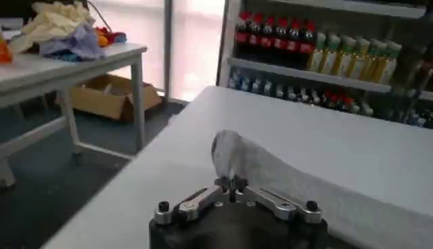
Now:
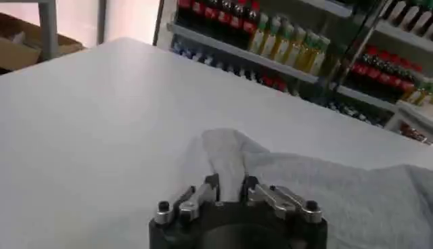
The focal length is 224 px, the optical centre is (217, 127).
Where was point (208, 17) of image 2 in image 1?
[265, 46]
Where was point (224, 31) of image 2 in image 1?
[281, 56]
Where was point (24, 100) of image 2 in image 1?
[170, 157]
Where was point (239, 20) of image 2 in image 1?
[295, 43]
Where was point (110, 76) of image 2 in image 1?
[213, 126]
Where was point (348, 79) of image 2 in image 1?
[431, 82]
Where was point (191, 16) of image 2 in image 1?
[248, 48]
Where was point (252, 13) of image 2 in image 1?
[308, 35]
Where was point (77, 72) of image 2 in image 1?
[190, 127]
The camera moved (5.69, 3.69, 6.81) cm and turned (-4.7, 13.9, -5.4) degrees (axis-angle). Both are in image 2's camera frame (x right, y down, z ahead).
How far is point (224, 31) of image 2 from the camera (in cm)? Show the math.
Same point in image 1: (281, 56)
Lens distortion: small
Without the rotation = (281, 56) rotated by (4.7, -13.9, 5.4) degrees = (233, 42)
Shift in y = 42 - 31 = 11 px
Pixels from centre = 42 - 127 = -85 px
Depth = (focal length × move down - pixels from centre × move ahead) / shift = (224 × 3.69 - (-85) × 6.81) / 11 = (826.56 - (-578.85)) / 11 = 1405.41 / 11 = 127.8 cm
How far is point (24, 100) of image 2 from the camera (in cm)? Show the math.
Same point in image 1: (170, 157)
Lens distortion: small
Without the rotation = (170, 157) rotated by (4.7, -13.9, 5.4) degrees = (108, 133)
Shift in x = 108 - 24 = 84 px
Pixels from centre = 108 - 217 = -109 px
Depth = (focal length × move right - pixels from centre × move ahead) / shift = (224 × 5.69 - (-109) × 6.81) / 84 = (1274.56 - (-742.29)) / 84 = 2016.85 / 84 = 24.0 cm
